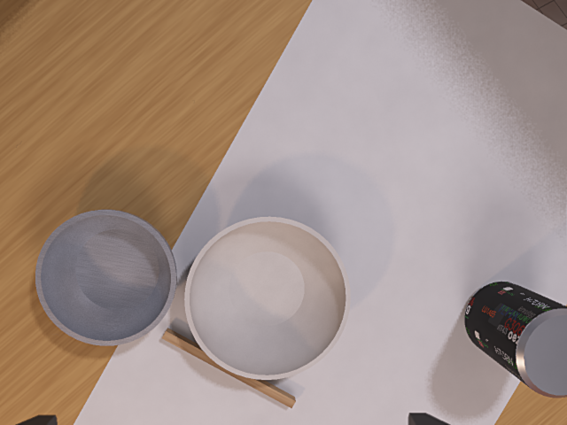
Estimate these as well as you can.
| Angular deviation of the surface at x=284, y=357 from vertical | 37° |
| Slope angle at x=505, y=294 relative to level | 90° |
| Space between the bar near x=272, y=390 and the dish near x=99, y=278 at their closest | 2.1 centimetres |
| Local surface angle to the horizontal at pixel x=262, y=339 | 37° |
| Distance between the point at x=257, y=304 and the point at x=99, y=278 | 15.0 centimetres |
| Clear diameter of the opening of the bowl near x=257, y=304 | 13.9 centimetres |
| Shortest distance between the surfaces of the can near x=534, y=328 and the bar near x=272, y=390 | 18.2 centimetres |
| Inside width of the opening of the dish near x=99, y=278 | 11.1 centimetres |
